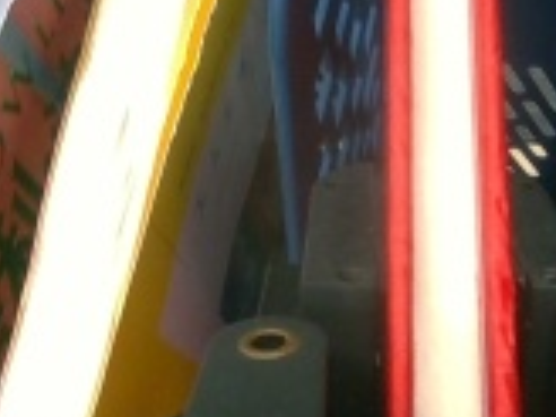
Along the camera's viewing axis, the point at (x=66, y=283) is 13.6 centimeters out.
From the look of it, the red book @ (x=449, y=106) is 7.9 centimeters from the camera.
Between the point at (x=38, y=164) and the point at (x=449, y=259), the one more in the foreground is the point at (x=449, y=259).
The vector from the point at (x=381, y=303) to the point at (x=66, y=283) has a length of 7.5 centimeters.
Going straight from the point at (x=449, y=259) to the red book @ (x=449, y=106) covers 1.7 centimeters.
When the point at (x=18, y=8) and the point at (x=306, y=405) are compared by camera distance, the farther is the point at (x=18, y=8).
